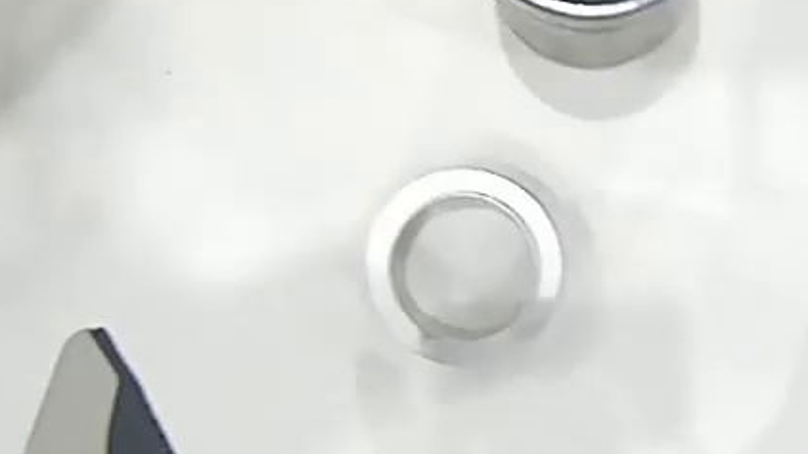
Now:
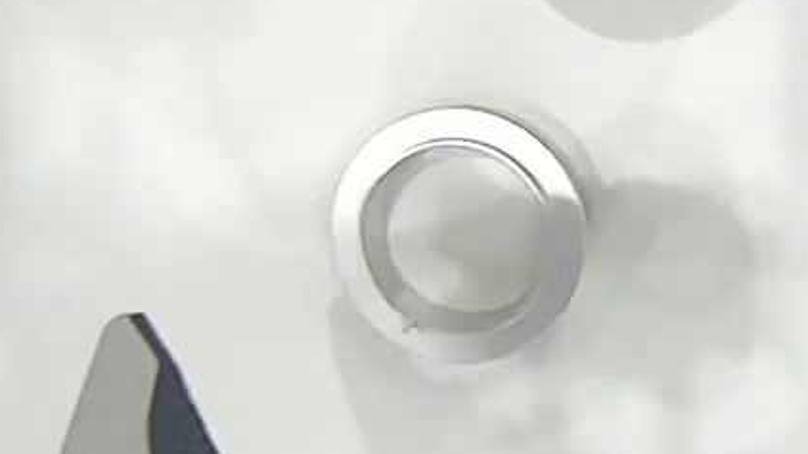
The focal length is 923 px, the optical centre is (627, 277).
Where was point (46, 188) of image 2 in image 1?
[126, 239]
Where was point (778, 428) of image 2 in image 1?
[714, 415]
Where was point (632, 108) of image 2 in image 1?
[595, 169]
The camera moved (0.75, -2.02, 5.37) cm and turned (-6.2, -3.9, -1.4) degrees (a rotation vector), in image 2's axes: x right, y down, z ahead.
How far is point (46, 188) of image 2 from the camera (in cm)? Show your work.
Match in image 1: (126, 239)
Lens distortion: small
Without the rotation = (126, 239) rotated by (6.2, 3.9, 1.4) degrees = (202, 130)
Parallax in x = 202 - 46 = 156 px
Pixels from centre = 202 - 627 = -425 px
Depth = (focal length * move right - pixels from centre * move ahead) / parallax = (923 * 0.75 - (-425) * 5.37) / 156 = (692.25 - (-2282.25)) / 156 = 2974.5 / 156 = 19.1 cm
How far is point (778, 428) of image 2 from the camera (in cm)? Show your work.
Match in image 1: (714, 415)
Lens distortion: small
Without the rotation = (714, 415) rotated by (6.2, 3.9, 1.4) degrees = (775, 318)
Parallax in y = 318 - 428 = -110 px
Pixels from centre = 318 - 277 = 41 px
Depth = (focal length * move down - pixels from centre * move ahead) / parallax = (923 * (-2.02) - 41 * 5.37) / (-110) = (-1864.46 - 220.17) / (-110) = -2084.63 / (-110) = 19.0 cm
